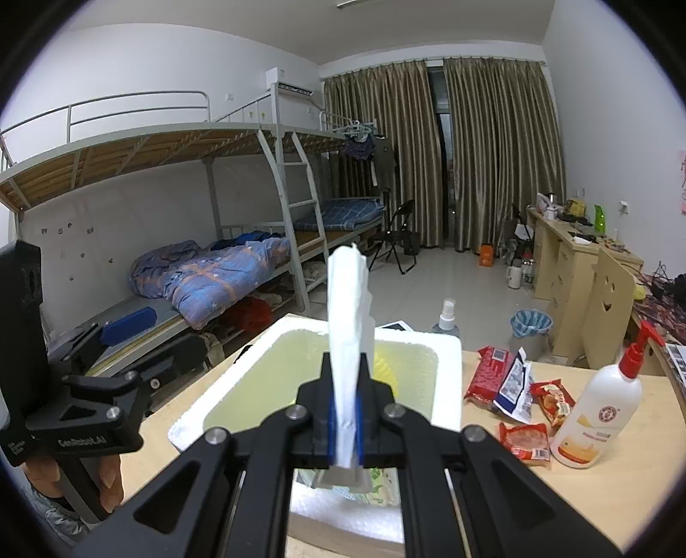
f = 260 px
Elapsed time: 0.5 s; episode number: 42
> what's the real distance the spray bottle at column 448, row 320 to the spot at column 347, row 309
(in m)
0.27
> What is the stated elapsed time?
The stated elapsed time is 0.5 s.
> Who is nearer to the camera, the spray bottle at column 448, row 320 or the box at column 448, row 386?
box
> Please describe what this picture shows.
The picture shows a dormitory-style room with metal bunk beds on the left, desks along the right wall, and a gripper in the foreground holding a white item above an open foam container on a table.
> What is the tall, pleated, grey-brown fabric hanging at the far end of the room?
It is a pair of curtains.
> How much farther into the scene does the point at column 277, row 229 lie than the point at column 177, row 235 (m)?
0.57
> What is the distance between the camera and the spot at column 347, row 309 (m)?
0.12
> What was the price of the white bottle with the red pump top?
The price of the bottle cannot be determined from the photo.
